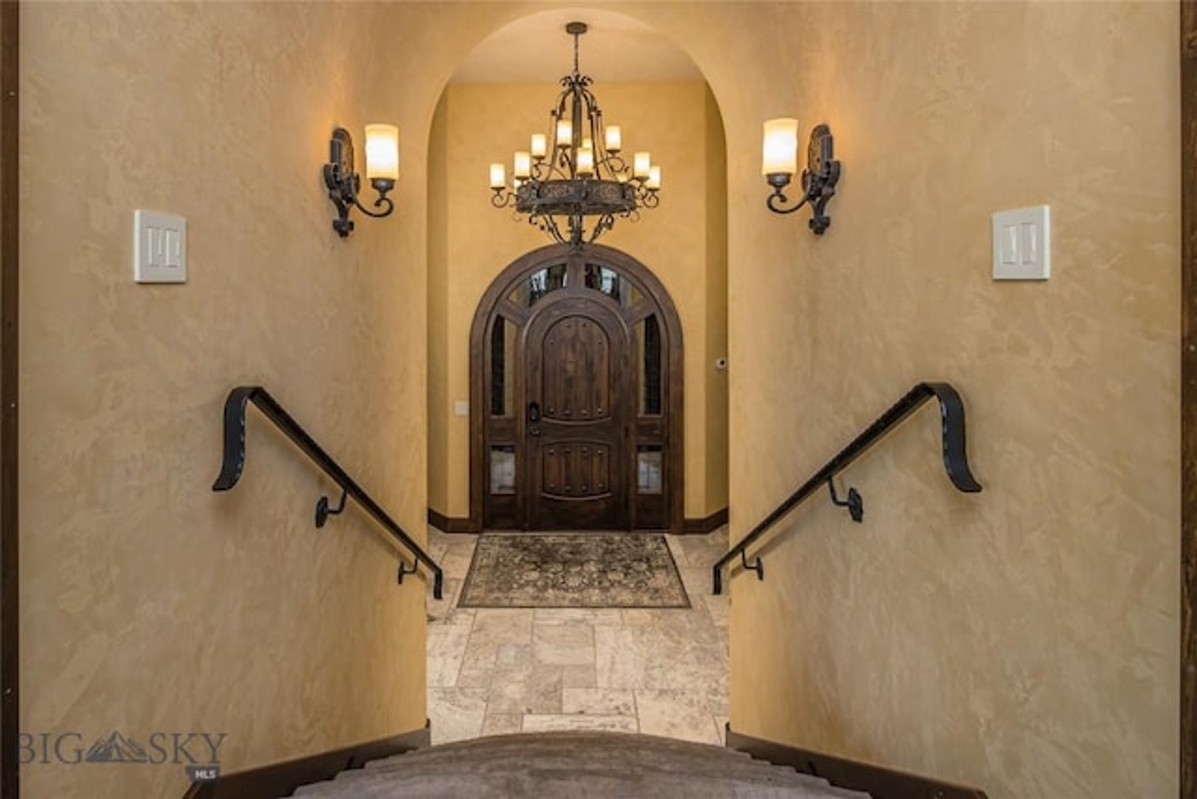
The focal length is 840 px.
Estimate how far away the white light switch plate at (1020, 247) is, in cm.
143.7
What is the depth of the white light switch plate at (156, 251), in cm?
147.3
